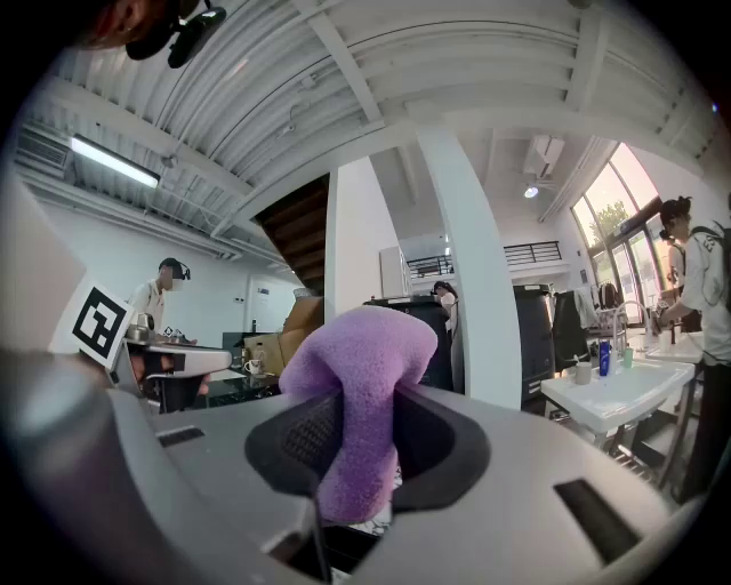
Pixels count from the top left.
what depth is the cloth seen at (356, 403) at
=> roughly 0.090 metres
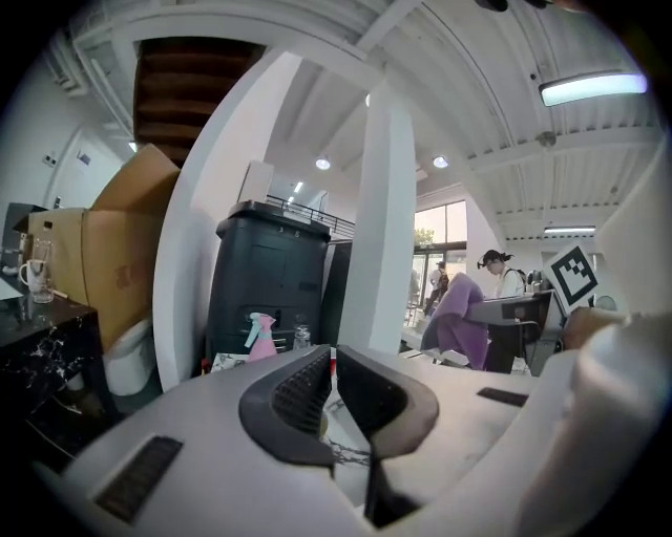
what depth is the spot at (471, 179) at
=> roughly 1.580 metres
